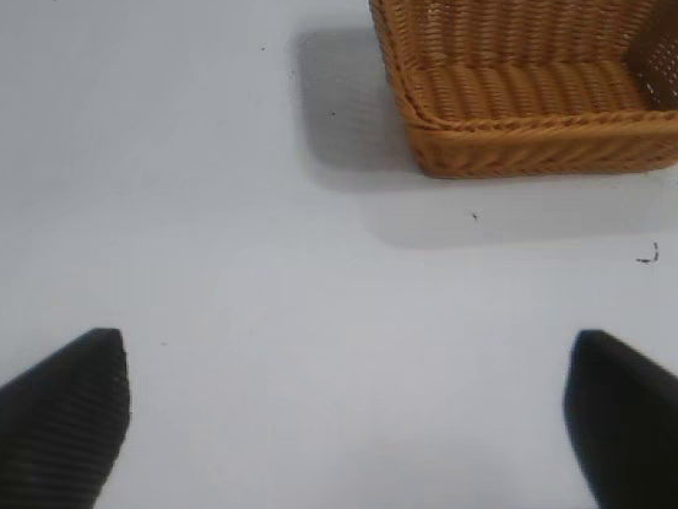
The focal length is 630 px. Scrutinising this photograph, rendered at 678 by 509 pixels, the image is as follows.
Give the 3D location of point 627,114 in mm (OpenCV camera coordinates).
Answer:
(170, -83, 370)

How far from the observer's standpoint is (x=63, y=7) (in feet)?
1.678

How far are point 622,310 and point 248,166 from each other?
0.841 ft

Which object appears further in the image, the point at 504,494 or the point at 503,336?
the point at 503,336

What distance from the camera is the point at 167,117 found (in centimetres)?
45.3

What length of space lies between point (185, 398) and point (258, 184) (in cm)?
15.1

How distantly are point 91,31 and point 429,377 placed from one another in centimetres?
37.4

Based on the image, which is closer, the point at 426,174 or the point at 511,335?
the point at 511,335

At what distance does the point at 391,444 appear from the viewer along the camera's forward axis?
33.0 cm

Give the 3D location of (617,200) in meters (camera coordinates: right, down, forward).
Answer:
(0.191, -0.037, 0.431)

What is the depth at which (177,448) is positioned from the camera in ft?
1.065

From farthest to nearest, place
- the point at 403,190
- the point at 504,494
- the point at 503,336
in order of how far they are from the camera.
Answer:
1. the point at 403,190
2. the point at 503,336
3. the point at 504,494

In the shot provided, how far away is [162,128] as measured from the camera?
447mm

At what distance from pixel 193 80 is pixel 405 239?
208 mm

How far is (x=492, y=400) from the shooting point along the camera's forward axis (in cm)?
34.6

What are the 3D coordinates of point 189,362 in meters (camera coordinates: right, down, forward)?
(-0.081, 0.059, 0.350)

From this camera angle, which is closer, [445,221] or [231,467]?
[231,467]

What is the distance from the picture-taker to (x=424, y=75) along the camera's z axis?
486mm

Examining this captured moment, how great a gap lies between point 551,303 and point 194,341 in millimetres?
211

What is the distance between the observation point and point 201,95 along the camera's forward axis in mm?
468

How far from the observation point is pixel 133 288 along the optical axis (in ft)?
1.230

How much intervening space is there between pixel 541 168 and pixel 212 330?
239 millimetres

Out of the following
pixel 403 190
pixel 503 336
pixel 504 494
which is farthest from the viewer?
pixel 403 190
